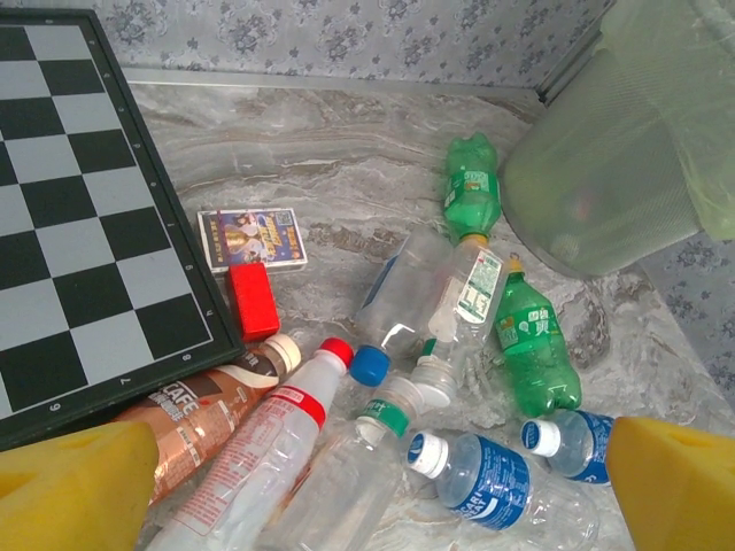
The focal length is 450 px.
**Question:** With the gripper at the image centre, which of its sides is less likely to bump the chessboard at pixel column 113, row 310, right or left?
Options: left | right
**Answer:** right

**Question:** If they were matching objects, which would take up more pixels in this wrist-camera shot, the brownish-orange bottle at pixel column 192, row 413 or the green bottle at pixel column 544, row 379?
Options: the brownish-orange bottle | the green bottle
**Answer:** the brownish-orange bottle

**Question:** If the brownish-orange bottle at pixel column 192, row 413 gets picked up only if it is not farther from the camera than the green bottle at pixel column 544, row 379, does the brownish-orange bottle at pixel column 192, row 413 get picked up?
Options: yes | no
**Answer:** yes

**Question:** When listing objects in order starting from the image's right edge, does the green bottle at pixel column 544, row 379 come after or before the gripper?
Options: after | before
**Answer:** before

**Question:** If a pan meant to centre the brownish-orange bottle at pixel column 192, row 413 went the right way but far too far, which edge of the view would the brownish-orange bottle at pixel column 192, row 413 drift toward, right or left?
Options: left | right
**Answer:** right

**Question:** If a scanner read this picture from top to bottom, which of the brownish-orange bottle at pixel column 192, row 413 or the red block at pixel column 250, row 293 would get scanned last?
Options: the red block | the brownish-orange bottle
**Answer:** the brownish-orange bottle

